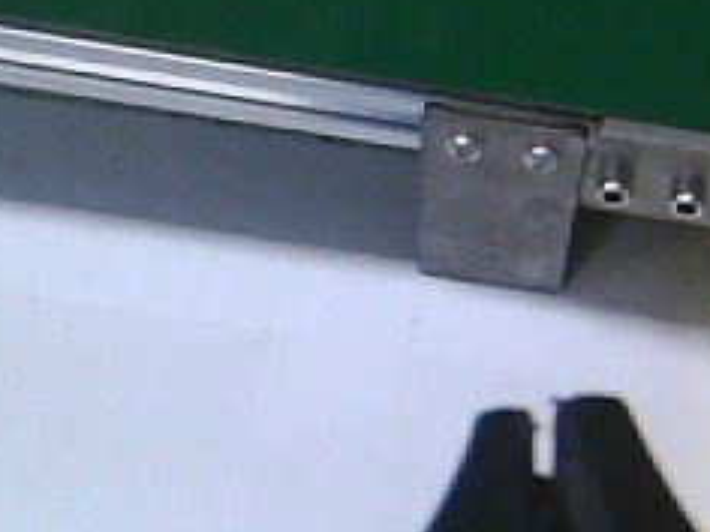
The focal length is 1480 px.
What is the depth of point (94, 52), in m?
0.288
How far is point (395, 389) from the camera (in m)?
0.329
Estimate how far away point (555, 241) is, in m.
0.321
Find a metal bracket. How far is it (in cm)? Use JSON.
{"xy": [500, 172], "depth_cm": 29.9}
